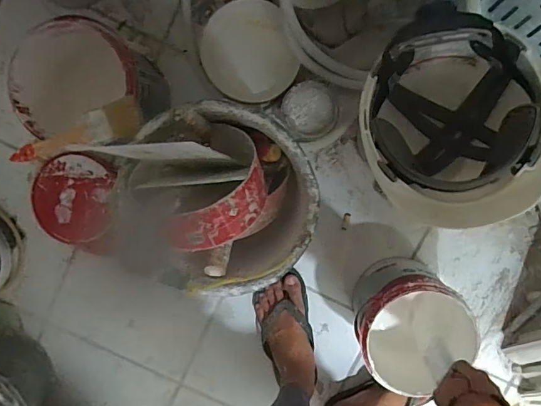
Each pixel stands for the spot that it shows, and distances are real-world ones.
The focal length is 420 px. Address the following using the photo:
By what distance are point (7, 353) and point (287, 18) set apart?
0.849 m

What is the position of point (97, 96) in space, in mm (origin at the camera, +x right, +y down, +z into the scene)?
(-290, -180, 735)

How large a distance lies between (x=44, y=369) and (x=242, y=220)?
2.090 feet

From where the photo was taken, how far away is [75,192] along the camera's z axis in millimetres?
837

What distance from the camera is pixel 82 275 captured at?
34.43 inches

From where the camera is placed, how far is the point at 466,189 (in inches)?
17.83

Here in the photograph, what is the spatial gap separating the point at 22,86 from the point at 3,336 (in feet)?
1.723

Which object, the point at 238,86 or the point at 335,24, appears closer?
the point at 335,24

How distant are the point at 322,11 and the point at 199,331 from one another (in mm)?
657

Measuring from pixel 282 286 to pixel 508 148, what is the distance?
47.9 centimetres

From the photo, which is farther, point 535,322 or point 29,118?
point 535,322

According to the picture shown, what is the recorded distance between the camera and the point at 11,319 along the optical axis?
2.932ft

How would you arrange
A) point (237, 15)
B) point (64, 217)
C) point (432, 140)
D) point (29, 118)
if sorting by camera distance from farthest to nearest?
point (64, 217)
point (237, 15)
point (29, 118)
point (432, 140)

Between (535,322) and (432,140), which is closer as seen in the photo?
(432,140)

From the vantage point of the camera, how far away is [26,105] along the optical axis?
685 mm

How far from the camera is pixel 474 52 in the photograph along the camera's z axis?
1.740 ft

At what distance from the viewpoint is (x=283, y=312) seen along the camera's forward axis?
797 mm

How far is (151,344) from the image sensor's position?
88.1 cm

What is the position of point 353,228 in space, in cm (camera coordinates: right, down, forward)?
(16.2, 4.9, 80.7)

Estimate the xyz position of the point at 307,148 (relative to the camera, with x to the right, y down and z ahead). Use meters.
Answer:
(0.071, -0.103, 0.800)

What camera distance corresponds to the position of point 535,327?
31.54 inches

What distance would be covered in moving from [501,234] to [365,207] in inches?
10.39

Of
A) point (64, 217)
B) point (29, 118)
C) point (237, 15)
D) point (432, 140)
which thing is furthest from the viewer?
point (64, 217)
